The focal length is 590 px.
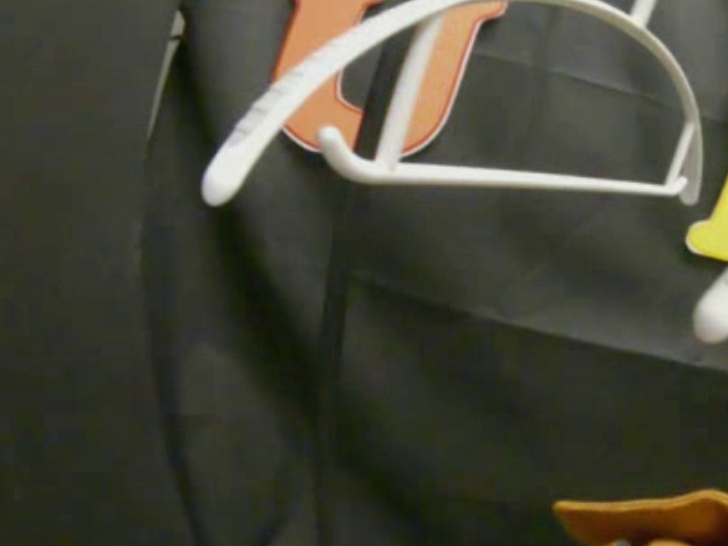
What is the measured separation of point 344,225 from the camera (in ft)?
1.137

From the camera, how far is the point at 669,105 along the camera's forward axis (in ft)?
1.849

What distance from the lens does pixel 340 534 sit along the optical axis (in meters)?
0.927

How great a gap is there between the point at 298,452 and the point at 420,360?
12.28 inches

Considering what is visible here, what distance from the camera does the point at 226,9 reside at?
0.734 m

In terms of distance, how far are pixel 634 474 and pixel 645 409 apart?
0.116 m

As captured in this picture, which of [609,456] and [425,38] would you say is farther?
[609,456]

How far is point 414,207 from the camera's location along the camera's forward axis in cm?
67.5

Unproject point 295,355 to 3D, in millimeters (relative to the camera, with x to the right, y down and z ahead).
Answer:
(-102, 123, 815)

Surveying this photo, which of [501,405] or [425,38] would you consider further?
[501,405]

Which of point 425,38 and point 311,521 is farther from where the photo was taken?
point 311,521

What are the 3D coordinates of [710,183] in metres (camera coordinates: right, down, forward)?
(0.377, -0.120, 0.561)

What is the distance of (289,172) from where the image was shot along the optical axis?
738 mm

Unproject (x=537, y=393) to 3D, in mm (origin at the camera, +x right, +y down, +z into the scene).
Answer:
(205, 167, 677)

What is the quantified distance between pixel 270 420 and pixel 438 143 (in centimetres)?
52.6

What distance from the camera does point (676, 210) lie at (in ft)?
1.891

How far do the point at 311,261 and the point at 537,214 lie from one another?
29.5 cm

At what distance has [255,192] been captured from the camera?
0.764 metres

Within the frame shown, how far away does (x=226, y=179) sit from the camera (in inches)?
5.56

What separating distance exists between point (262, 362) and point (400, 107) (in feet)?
2.356

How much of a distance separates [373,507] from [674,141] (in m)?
0.739

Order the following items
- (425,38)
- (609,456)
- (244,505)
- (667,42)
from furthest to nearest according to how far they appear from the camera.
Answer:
1. (244,505)
2. (609,456)
3. (667,42)
4. (425,38)

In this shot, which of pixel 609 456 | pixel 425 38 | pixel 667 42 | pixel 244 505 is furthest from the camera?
pixel 244 505
